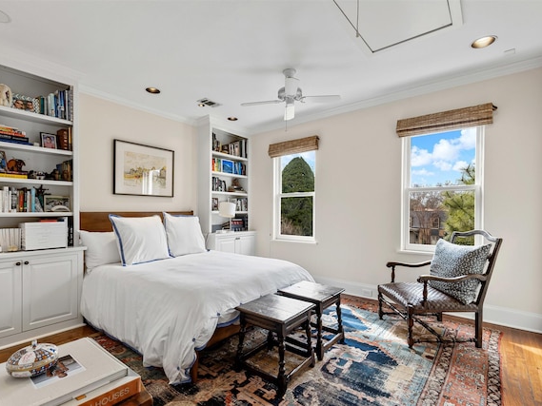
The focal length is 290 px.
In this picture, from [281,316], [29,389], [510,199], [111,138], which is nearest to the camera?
[29,389]

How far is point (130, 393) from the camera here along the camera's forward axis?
1086 millimetres

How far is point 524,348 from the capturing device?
2507 millimetres

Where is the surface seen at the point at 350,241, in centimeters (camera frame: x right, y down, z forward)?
(109, 52, 404)

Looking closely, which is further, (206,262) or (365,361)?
(206,262)

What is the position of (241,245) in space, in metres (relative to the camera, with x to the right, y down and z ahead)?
(-0.50, 0.72, 4.91)

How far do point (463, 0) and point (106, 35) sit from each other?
2.73 metres

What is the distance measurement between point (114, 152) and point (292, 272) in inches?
104

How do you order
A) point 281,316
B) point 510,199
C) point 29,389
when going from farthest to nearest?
point 510,199
point 281,316
point 29,389

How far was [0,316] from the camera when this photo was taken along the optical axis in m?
2.53

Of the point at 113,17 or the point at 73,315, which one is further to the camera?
the point at 73,315

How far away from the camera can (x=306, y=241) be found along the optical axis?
4550mm

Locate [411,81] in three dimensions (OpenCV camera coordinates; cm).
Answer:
(158, -137, 331)

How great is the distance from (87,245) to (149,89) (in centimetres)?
191

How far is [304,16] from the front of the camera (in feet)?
7.18

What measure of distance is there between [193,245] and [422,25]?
3235 millimetres

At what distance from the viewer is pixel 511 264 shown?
2944mm

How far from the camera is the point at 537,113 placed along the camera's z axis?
9.31ft

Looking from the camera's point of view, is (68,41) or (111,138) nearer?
(68,41)

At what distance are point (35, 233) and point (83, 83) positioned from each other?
5.67 feet

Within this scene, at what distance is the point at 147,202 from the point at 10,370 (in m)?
3.16

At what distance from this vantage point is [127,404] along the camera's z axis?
41.6 inches

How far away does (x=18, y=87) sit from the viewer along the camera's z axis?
9.65 ft
